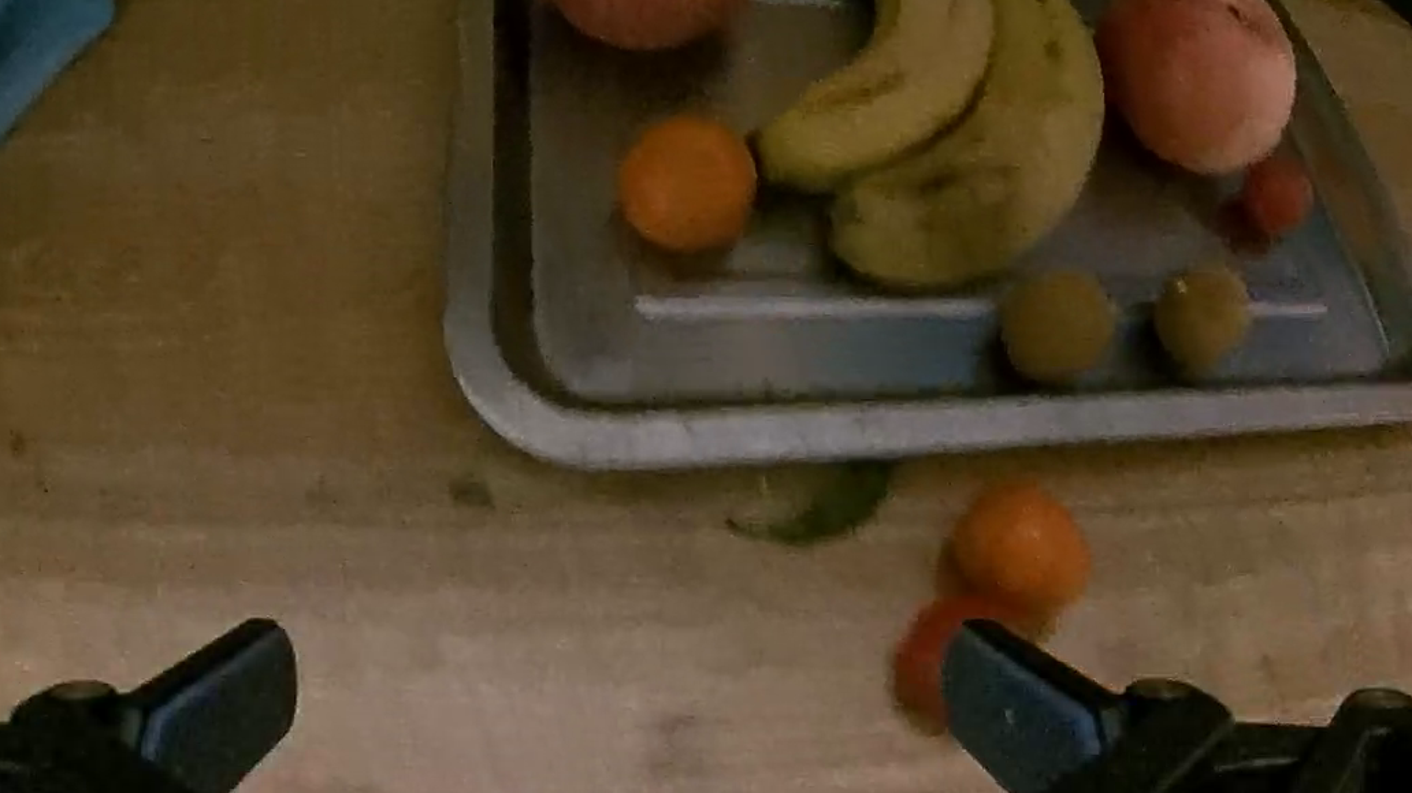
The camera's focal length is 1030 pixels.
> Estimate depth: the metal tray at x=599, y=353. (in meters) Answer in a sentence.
In this image, the depth of the metal tray at x=599, y=353 is roughly 0.242 meters.
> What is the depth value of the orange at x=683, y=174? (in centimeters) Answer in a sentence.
Seen from the camera, the orange at x=683, y=174 lies at a depth of 23.4 centimeters.
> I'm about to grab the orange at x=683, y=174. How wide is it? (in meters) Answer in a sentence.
The breadth of the orange at x=683, y=174 is about 0.033 meters.
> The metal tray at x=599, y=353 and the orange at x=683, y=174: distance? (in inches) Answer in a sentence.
Taking depth into account, the metal tray at x=599, y=353 and the orange at x=683, y=174 are 1.8 inches apart.
